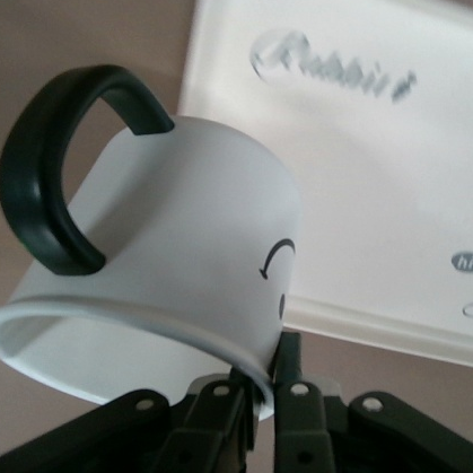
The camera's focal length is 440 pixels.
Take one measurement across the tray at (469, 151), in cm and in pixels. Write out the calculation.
Real size ≈ 22.4 cm
Edges: (352, 340), (466, 9)
Size in the image = √((466 - 352)² + (340 - 9)²) = 350 px
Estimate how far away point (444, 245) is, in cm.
28.3
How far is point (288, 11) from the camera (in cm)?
21.2
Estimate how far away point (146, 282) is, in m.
0.11
